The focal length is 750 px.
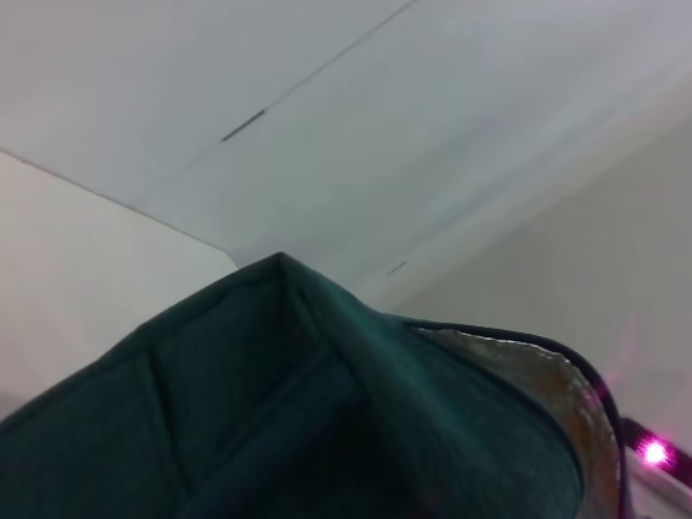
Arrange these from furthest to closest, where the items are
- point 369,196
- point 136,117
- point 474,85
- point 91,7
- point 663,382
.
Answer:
point 663,382
point 369,196
point 474,85
point 136,117
point 91,7

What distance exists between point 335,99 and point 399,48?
0.072m

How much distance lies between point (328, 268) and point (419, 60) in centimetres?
48.0

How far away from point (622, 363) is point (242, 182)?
114.4 cm

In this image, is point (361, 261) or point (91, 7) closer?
point (91, 7)

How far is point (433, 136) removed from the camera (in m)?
0.894

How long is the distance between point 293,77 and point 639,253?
47.49 inches

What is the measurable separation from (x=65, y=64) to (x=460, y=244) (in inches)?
44.14

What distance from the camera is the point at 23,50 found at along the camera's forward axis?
0.426 m

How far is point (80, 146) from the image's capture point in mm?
532

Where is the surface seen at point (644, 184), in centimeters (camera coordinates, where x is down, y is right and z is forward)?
(-15.9, 63.1, 161.8)

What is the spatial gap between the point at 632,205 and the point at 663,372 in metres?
0.353

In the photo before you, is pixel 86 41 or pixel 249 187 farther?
pixel 249 187

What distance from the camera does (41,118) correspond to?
1.585ft

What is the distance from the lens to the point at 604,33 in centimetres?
89.9

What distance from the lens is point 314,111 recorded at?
26.57 inches

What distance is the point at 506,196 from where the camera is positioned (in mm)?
1348

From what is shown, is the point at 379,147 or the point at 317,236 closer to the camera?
the point at 379,147

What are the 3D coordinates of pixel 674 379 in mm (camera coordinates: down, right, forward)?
(247, 672, 1572)

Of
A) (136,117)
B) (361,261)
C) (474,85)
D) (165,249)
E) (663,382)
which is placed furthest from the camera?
(663,382)

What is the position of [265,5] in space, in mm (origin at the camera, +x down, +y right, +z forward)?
(-173, -55, 509)

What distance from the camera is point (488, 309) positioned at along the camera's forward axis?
5.458ft

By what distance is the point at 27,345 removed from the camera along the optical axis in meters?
0.392
